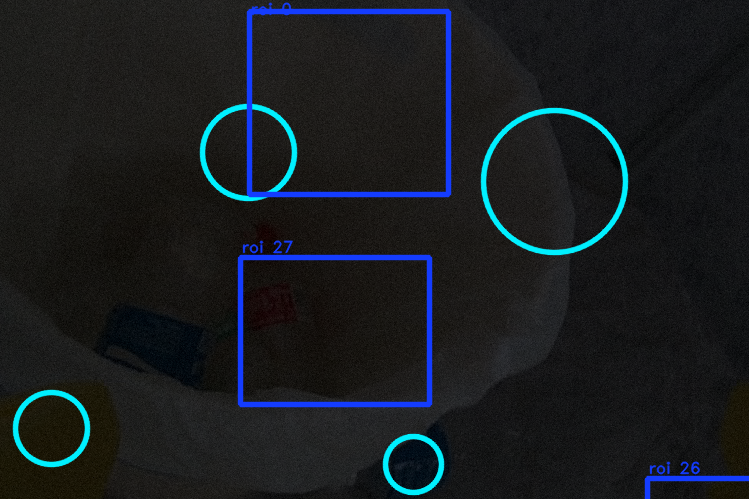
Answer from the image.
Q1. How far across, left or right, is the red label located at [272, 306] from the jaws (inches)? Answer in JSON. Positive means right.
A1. {"right_in": -4.2}

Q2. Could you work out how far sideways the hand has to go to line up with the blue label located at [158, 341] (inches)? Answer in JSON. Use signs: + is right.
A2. {"right_in": -5.4}

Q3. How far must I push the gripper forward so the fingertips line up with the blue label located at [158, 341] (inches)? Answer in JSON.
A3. {"answer_in": 7.3}

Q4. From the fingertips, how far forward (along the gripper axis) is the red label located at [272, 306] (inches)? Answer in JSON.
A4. {"answer_in": 11.7}

